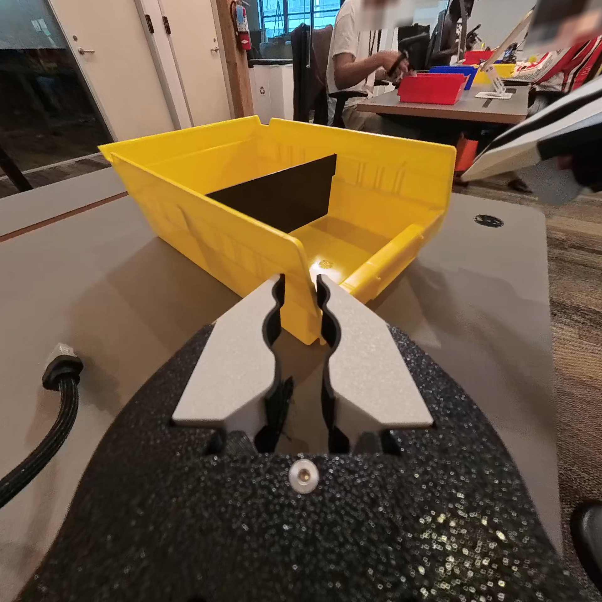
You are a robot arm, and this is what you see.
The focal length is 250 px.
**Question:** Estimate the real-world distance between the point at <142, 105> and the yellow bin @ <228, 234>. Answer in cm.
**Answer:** 454.0

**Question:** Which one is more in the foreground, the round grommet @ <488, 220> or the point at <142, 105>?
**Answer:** round grommet @ <488, 220>

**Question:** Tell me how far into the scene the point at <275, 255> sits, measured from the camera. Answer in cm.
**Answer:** 14.4

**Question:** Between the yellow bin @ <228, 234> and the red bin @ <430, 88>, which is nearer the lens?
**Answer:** yellow bin

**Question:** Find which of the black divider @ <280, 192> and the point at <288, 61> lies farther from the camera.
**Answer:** point at <288, 61>

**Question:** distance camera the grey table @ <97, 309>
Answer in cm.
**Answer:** 23.5

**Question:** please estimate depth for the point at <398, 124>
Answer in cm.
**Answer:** 140.0

